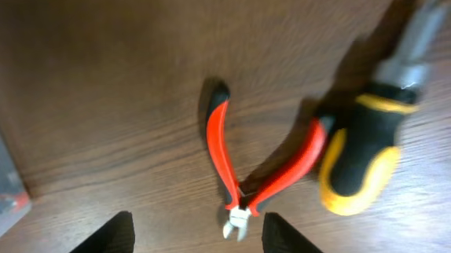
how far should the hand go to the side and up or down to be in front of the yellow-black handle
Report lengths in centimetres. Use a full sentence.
Depth aside, aligning with the yellow-black handle needs a move of 8.2 centimeters right and 0.8 centimeters up.
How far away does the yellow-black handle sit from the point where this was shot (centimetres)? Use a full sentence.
The camera sees the yellow-black handle at a depth of 12.6 centimeters.
